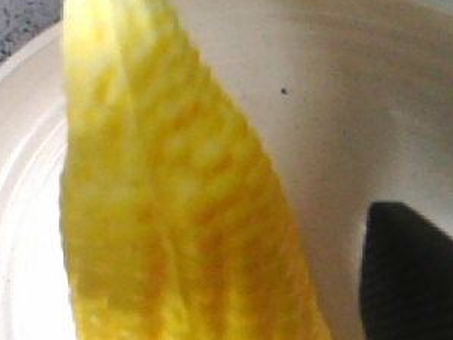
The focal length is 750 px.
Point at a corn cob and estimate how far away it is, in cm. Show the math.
Pixel: (183, 269)
Opposite edges: (63, 250), (285, 195)
Apparent span = √((285 − 63)² + (250 − 195)²) = 229 px
True span ≈ 4.2 cm
Distance = focal length × true span ÷ apparent span = 750 × 4.2 ÷ 229 = 13.8 cm
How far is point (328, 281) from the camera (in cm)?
17.7
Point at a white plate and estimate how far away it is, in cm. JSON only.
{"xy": [425, 73], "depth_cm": 15.3}
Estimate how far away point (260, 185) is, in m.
0.134
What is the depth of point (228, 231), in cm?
12.9
